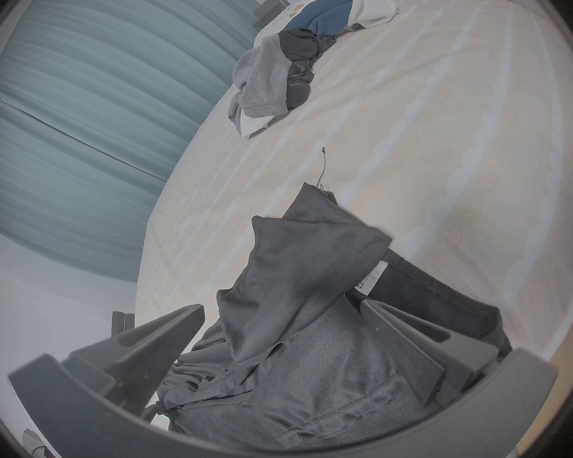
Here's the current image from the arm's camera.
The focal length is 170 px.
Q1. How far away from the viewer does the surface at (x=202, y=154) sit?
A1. 57.6cm

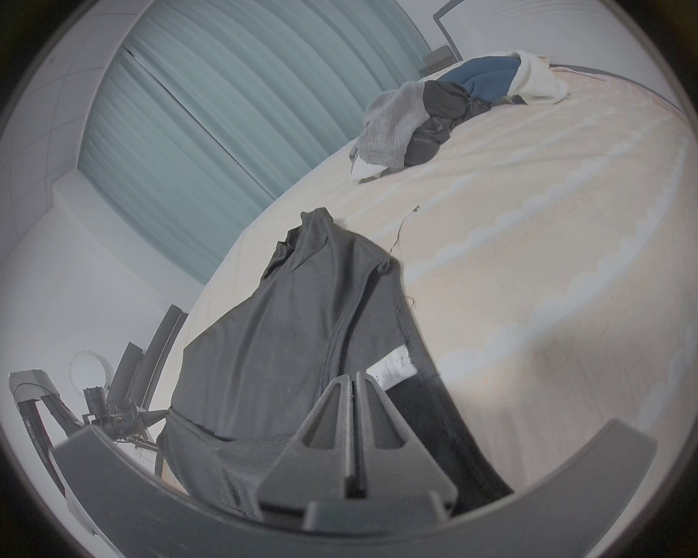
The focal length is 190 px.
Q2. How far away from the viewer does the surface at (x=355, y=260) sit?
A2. 19.3cm

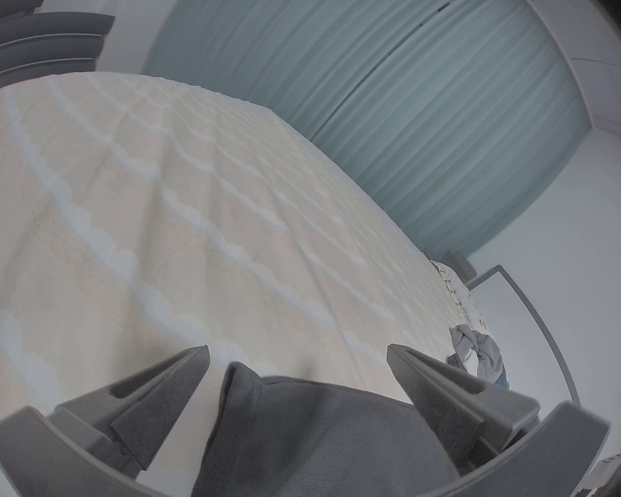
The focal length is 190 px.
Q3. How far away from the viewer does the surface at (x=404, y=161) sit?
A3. 122.2cm

